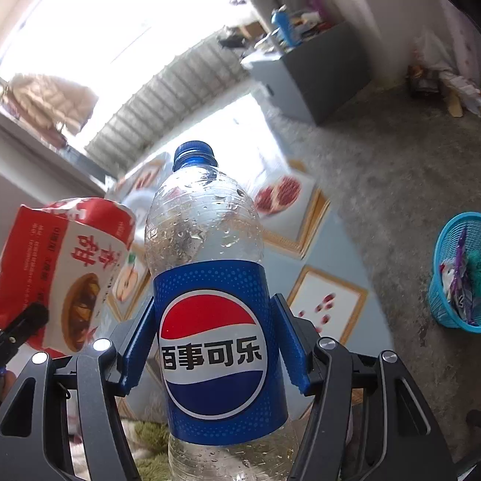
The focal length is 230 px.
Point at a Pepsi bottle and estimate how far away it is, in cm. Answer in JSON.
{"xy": [230, 428], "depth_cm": 6.7}
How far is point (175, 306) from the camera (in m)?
0.091
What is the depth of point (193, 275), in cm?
9.4
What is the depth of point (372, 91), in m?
0.778
